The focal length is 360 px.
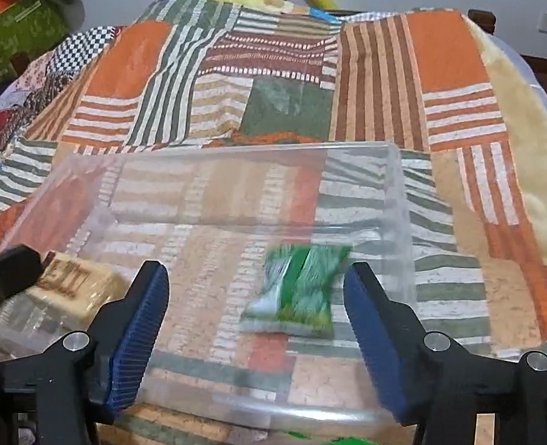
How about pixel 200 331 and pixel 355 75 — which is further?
pixel 355 75

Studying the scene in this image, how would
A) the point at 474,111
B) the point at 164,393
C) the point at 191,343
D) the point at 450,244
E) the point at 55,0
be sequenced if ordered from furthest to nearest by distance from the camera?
the point at 55,0 → the point at 474,111 → the point at 450,244 → the point at 191,343 → the point at 164,393

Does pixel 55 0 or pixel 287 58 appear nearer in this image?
pixel 287 58

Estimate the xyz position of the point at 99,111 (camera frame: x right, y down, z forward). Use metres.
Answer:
(-0.277, -0.172, 0.514)

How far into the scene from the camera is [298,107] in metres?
0.444

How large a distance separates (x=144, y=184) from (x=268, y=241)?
0.136 meters

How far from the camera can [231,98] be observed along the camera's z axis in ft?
1.463

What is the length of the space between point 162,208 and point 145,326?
0.750ft

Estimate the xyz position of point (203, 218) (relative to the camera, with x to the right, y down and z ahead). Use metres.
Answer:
(-0.057, -0.003, 0.296)

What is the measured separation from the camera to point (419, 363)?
0.074 meters

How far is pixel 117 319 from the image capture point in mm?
86

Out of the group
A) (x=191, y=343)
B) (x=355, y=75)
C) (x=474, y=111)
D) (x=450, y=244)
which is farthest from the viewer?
(x=355, y=75)

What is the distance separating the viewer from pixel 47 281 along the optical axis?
0.640 feet

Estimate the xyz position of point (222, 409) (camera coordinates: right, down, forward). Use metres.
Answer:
(-0.027, 0.106, 0.185)

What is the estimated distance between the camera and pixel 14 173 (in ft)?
1.531

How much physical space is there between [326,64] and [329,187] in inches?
10.15

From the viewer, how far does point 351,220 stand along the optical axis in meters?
0.272

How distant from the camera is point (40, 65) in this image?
0.899 m

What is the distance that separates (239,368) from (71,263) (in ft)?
0.396

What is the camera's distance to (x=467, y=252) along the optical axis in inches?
10.33

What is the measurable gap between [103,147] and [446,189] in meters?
0.461

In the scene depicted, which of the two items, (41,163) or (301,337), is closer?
(301,337)

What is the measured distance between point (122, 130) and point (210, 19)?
27.7 centimetres
